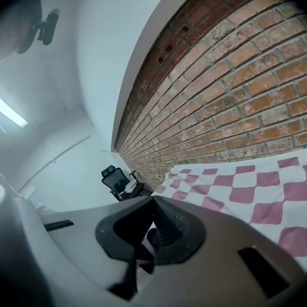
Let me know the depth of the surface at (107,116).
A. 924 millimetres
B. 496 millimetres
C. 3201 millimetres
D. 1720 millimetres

A

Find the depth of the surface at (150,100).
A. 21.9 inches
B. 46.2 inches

A

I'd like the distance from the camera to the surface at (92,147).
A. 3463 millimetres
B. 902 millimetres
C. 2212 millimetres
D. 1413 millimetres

C

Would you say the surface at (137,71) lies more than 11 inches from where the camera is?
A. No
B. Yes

B

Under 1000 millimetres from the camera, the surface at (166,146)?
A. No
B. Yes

B

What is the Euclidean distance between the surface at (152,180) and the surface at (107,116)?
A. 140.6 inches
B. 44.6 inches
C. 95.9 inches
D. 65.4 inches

B

